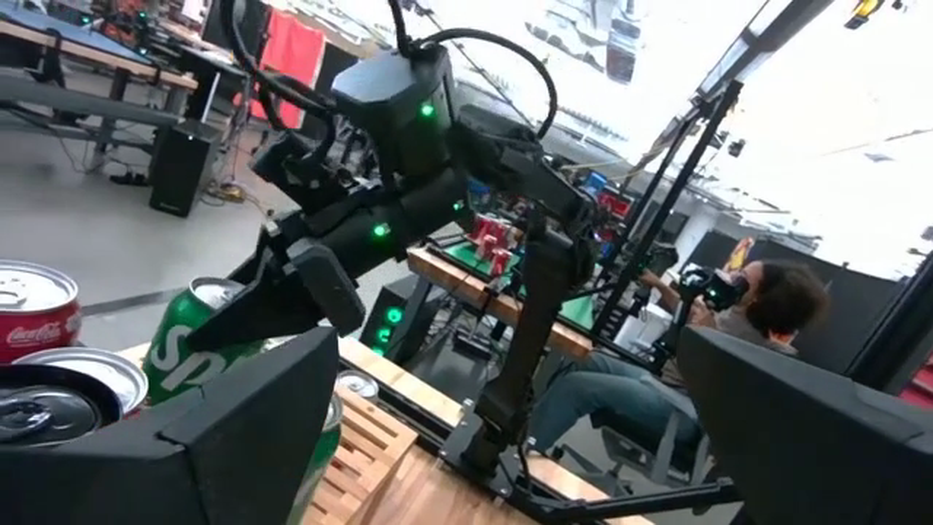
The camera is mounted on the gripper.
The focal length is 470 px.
Q: Project the fingertip-to-red can located at (40, 312) vector onto the approach axis: how long is it in mm?
A: 123 millimetres
Q: Check the wrist cam and decide if the hand goes up or down to aim at the green can located at (180, 369).
A: Down
Q: Looking at the image, does the red can located at (40, 312) sit to the right of the end effector? Return a boolean.
A: False
